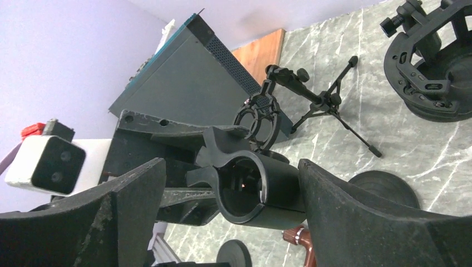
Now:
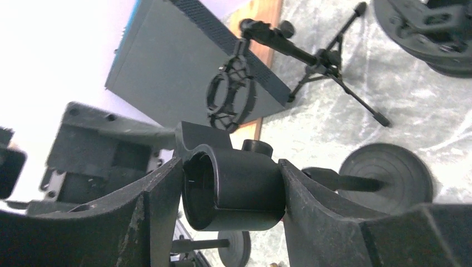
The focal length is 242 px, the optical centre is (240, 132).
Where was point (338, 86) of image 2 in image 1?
[336, 122]
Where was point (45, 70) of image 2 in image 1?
[50, 91]
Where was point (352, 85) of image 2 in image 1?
[348, 122]
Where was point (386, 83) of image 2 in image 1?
[377, 121]
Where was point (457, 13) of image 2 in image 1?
[446, 84]
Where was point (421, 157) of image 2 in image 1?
[408, 182]
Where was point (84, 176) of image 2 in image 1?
hidden
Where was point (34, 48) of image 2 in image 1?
[42, 69]
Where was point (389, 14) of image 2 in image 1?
[397, 77]
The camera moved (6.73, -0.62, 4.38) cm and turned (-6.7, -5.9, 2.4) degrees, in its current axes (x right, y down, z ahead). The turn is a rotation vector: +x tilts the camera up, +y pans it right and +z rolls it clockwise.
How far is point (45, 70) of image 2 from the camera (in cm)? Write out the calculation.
Same point in image 1: (50, 91)
Lens distortion: small
Without the rotation = (50, 91) rotated by (6.7, 5.9, -2.4) degrees = (82, 72)
Shift in x = 82 - 45 = 37 px
Pixels from centre = 82 - 240 = -158 px
Depth = (focal length * move right - pixels from centre * move ahead) / shift = (242 * 6.73 - (-158) * 4.38) / 37 = (1628.66 - (-692.04)) / 37 = 2320.7 / 37 = 62.7 cm
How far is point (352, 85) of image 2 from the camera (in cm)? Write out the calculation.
Same point in image 1: (348, 122)
Lens distortion: small
Without the rotation = (348, 122) rotated by (6.7, 5.9, -2.4) degrees = (380, 87)
Shift in x = 380 - 352 = 28 px
Pixels from centre = 380 - 240 = 140 px
Depth = (focal length * move right - pixels from centre * move ahead) / shift = (242 * 6.73 - 140 * 4.38) / 28 = (1628.66 - 613.2) / 28 = 1015.46 / 28 = 36.3 cm
